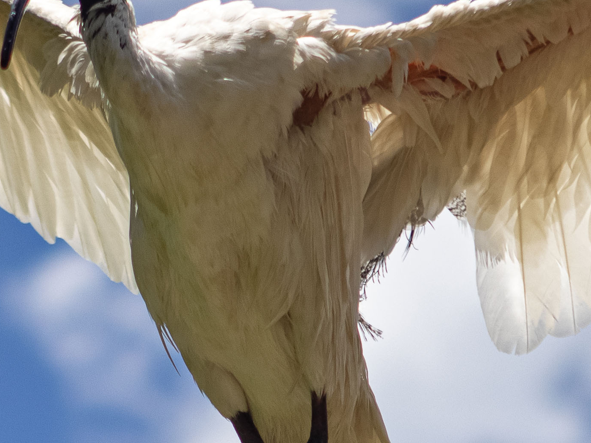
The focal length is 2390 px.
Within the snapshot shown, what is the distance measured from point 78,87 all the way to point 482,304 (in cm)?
187

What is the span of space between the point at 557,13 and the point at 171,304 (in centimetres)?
148

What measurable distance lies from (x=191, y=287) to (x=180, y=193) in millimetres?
323

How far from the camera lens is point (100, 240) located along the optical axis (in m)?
8.63

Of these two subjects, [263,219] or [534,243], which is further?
[534,243]

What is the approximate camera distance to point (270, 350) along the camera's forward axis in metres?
7.20

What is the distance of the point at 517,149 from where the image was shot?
26.7ft

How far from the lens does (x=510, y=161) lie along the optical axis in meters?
8.18

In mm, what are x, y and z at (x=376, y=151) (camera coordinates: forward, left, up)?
(8089, -271, 236)

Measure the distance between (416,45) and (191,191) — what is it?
97 centimetres

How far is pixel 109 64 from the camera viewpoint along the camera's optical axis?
6798 millimetres

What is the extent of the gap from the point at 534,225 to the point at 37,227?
5.86 feet

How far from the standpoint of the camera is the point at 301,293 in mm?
7128

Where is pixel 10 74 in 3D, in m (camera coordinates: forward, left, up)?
(8.31, 1.00, 0.51)

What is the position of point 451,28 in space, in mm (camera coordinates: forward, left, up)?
(7418, -476, 594)

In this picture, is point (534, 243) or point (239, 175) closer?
point (239, 175)

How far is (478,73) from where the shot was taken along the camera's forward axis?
7.62 meters

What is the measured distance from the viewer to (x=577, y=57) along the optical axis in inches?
305

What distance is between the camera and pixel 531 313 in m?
8.41

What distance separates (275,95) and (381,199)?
50.9 inches
